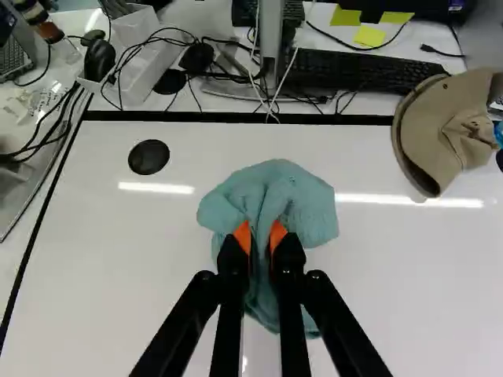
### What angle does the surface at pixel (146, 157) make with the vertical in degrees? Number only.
90

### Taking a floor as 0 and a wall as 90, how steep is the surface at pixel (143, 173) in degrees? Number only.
0

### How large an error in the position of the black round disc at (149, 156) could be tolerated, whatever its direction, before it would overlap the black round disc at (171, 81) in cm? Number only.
13.0

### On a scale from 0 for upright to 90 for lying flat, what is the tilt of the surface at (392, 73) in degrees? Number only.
88

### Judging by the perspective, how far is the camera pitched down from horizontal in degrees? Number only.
68

